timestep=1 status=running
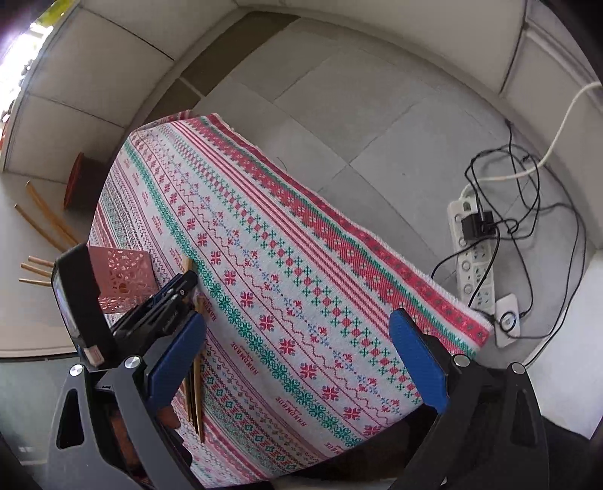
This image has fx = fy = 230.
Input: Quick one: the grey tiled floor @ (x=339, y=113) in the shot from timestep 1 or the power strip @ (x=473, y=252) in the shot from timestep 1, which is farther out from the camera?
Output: the grey tiled floor
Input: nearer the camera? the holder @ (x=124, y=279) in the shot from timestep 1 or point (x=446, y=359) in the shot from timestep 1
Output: point (x=446, y=359) in the shot from timestep 1
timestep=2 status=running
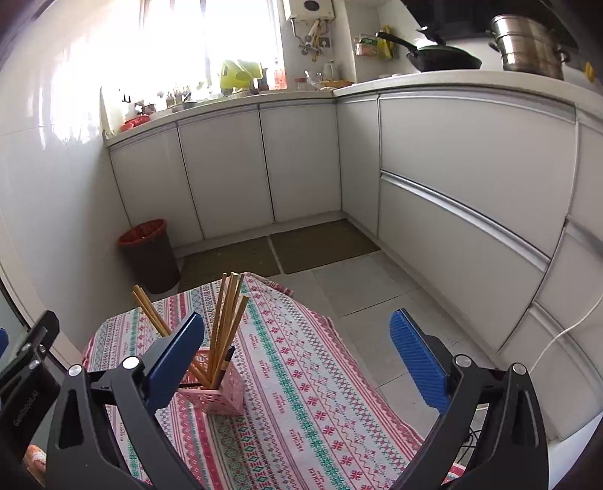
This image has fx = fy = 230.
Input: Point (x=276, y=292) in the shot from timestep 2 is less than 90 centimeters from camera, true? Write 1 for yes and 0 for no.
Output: 1
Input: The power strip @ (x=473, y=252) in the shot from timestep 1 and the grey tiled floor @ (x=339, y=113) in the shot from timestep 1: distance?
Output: 39.9 centimeters
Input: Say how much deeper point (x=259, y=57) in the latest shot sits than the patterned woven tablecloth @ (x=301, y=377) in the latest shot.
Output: 86.3 centimeters
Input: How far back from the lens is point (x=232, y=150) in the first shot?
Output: 24.5 centimeters
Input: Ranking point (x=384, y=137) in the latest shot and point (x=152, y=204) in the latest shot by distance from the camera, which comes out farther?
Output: point (x=152, y=204) in the latest shot
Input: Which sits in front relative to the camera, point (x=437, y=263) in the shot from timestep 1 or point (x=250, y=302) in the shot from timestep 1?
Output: point (x=250, y=302) in the shot from timestep 1
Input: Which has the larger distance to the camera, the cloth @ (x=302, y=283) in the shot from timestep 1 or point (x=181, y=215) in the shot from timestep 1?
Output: point (x=181, y=215) in the shot from timestep 1
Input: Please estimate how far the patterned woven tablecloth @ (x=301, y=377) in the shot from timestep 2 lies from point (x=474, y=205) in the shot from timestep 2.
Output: 56.9 centimeters
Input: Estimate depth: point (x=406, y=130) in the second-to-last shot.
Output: 39.5 centimeters
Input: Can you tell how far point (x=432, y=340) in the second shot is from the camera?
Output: 8.0 centimeters
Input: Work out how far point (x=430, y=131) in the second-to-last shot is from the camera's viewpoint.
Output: 37.4 centimeters
